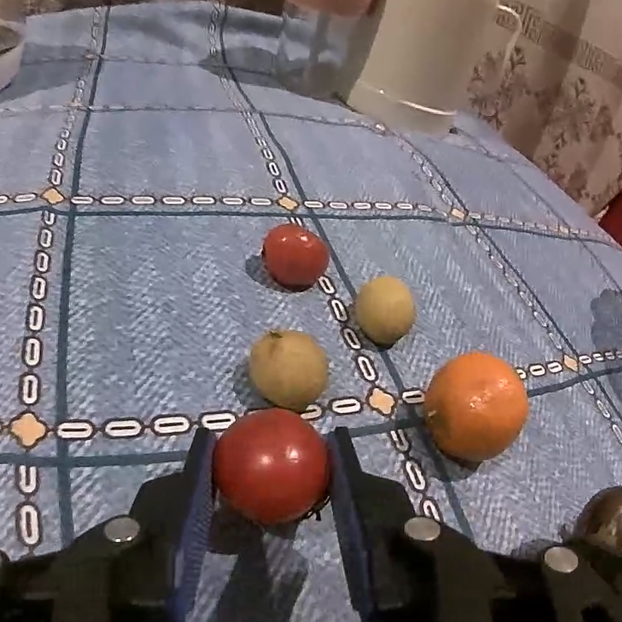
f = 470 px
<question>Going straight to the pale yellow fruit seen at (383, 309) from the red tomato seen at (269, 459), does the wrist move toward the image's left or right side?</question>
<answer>right</answer>
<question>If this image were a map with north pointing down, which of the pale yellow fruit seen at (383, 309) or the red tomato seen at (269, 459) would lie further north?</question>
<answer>the red tomato</answer>
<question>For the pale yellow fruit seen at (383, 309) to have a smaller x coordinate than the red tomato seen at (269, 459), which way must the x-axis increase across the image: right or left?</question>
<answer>left</answer>
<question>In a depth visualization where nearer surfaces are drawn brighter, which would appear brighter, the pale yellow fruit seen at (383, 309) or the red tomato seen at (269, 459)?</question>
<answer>the red tomato</answer>
